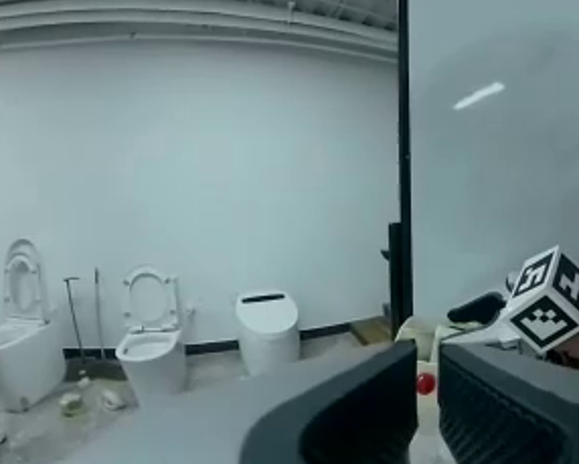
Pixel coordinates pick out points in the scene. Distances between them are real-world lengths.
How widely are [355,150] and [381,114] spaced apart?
0.47 metres

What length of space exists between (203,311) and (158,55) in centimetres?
205.3

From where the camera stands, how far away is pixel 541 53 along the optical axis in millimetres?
305

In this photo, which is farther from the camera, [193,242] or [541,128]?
[193,242]

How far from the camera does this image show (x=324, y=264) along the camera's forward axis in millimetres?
2730

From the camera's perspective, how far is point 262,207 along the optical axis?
2.64m

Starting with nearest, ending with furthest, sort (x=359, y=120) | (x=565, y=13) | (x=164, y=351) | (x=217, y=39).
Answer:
1. (x=565, y=13)
2. (x=164, y=351)
3. (x=217, y=39)
4. (x=359, y=120)

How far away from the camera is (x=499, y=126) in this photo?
36.7 cm

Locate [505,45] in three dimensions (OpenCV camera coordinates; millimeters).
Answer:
(315, -300, 341)

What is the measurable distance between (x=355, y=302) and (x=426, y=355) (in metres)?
2.46

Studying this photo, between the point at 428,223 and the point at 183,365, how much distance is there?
2.13 meters

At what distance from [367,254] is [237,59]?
2043 mm

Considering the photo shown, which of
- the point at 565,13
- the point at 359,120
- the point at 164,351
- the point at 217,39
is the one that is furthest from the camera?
the point at 359,120

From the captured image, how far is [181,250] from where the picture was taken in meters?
2.58

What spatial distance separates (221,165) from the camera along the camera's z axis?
101.08 inches

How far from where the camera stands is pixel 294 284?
8.875ft

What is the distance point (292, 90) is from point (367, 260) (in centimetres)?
166.2

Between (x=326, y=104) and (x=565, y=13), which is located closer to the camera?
(x=565, y=13)

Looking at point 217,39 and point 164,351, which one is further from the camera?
point 217,39

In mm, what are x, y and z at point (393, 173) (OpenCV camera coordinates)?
(963, -561, 2770)

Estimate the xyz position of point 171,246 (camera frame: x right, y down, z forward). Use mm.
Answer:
(-932, 117, 2569)

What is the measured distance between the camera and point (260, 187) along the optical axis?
2.62 m

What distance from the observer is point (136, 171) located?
2482 mm
